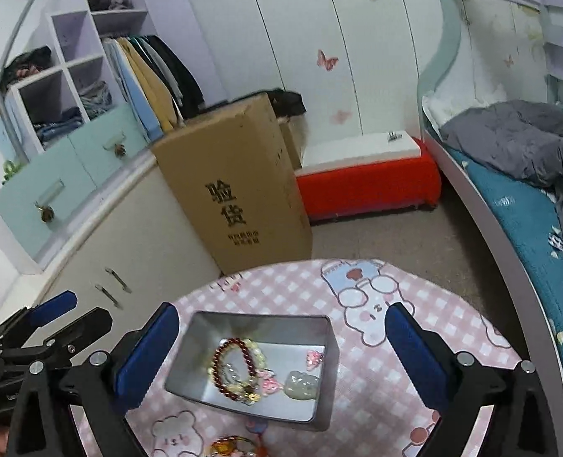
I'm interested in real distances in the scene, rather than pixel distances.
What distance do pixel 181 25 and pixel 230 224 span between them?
116.7 centimetres

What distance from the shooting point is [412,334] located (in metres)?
0.081

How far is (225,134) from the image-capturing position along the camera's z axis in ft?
2.673

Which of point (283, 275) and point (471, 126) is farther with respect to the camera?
point (471, 126)

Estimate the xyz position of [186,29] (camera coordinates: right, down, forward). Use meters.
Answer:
(-0.526, -1.107, 1.031)

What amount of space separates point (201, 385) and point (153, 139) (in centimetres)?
106.3

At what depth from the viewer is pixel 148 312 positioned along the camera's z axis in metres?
0.812

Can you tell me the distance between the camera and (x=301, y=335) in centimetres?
23.7

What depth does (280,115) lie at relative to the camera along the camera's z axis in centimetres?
116.5

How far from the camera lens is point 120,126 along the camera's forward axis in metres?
0.854

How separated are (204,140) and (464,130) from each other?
113.1 cm

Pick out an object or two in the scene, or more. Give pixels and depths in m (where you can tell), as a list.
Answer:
- whitish jade pendant (301, 386): 0.217 m
- silver metal tin (326, 414): 0.169 m
- dark red bead bracelet (236, 343)

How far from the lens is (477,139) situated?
2.764 feet

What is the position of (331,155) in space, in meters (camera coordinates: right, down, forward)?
(0.267, -0.394, 1.320)

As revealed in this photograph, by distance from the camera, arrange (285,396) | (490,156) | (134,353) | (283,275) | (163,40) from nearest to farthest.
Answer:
(134,353) → (285,396) → (283,275) → (490,156) → (163,40)

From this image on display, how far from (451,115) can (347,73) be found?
607mm

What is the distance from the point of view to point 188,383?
21.5cm

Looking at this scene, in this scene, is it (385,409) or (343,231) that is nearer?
(385,409)
